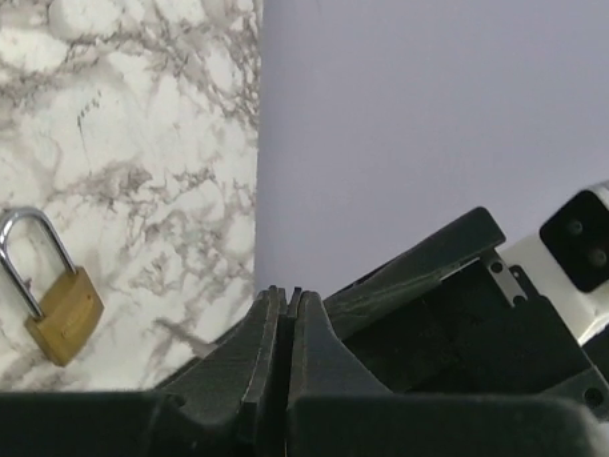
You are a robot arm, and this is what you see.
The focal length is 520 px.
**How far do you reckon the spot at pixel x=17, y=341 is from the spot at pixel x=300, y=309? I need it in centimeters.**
about 28.9 cm

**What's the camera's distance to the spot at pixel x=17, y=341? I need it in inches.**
about 13.3 in

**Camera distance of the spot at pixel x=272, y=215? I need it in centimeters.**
about 80.1 cm

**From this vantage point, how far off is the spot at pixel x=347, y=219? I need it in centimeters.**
about 77.7 cm

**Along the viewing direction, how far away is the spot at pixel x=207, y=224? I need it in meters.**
about 0.611 m

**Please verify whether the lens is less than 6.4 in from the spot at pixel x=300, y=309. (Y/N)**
Y

